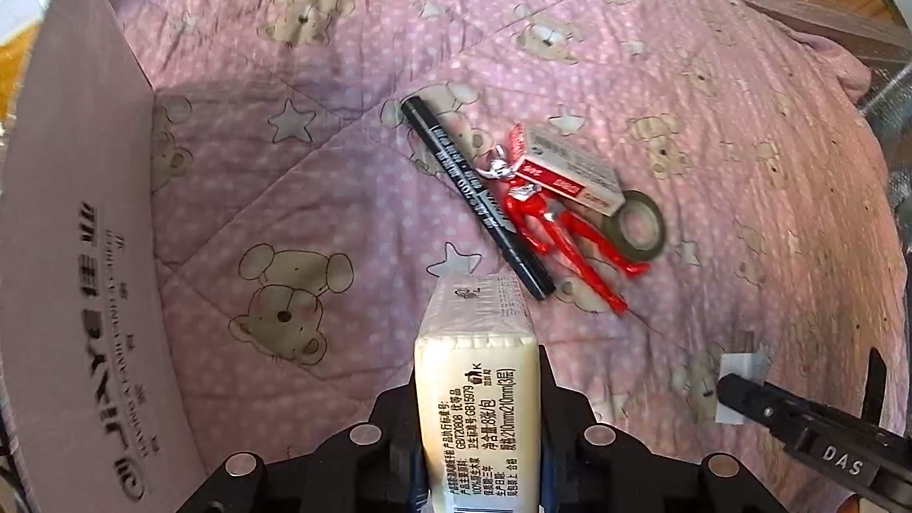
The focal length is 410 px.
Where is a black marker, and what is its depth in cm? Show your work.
Pixel: (419, 116)
Edges: (407, 99), (548, 295)
Apparent span = sqrt((548 - 407)^2 + (295 - 99)^2) = 241 px
True span: about 13.9 cm
Depth = focal length * true span / apparent span = 410 * 13.9 / 241 = 23.6 cm
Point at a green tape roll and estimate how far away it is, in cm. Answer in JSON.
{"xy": [640, 204], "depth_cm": 26.9}
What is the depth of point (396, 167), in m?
0.222
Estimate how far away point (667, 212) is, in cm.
28.0
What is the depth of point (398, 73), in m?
0.237
